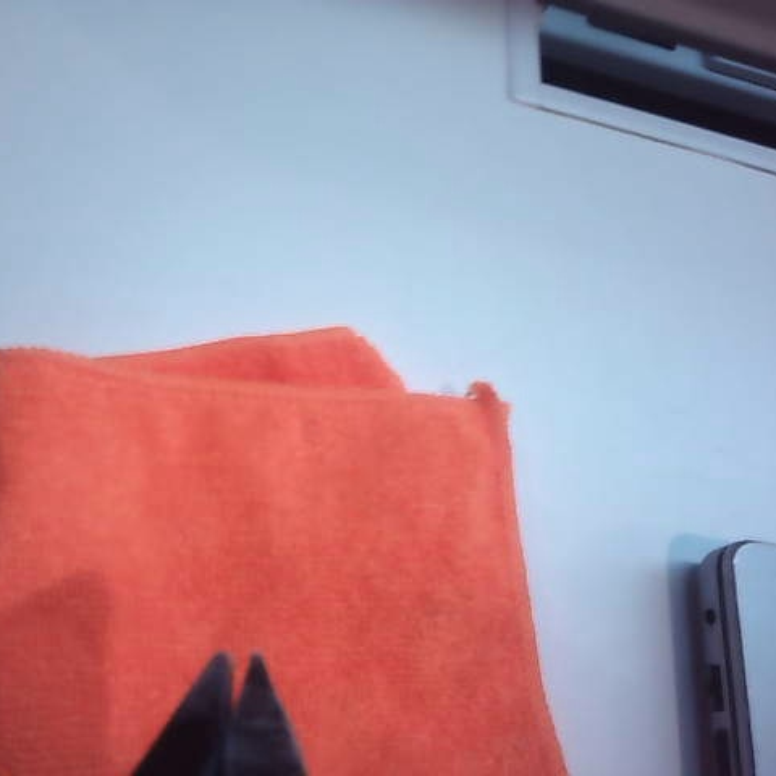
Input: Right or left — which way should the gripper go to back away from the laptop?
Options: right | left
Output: left
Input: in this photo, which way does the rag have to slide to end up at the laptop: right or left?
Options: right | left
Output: right
